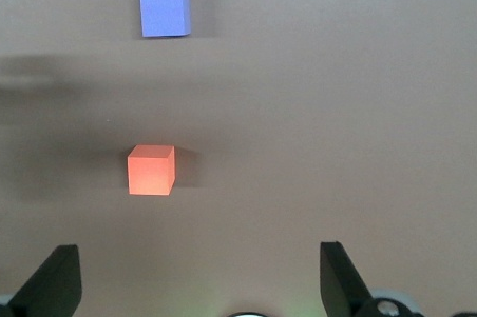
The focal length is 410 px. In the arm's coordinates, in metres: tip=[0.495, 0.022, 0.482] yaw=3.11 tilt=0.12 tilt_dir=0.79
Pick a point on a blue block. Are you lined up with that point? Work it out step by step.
Blue block: pixel (165, 10)
Spot straight below the gripper: (241, 77)
Gap right in the image ≈ -0.102 m
Gap up in the image ≈ 0.104 m
Image right, in the arm's axes = (cos(yaw), sin(yaw)) = (cos(3.11), sin(3.11)) = (-1.000, 0.032)
Image up, in the arm's axes = (-sin(yaw), cos(yaw)) = (-0.032, -1.000)
Move = gap right × image right + gap up × image up = -0.102 × (-1.000, 0.032) + 0.104 × (-0.032, -1.000) = (0.099, -0.107) m
New position = tip + move = (0.495, 0.022) + (0.099, -0.107) = (0.594, -0.085) m
Distance to move = √(0.099² + (-0.107)²) = 0.146 m
Lined up (within 0.02 m)? 0.146 ≥ 0.02, so no
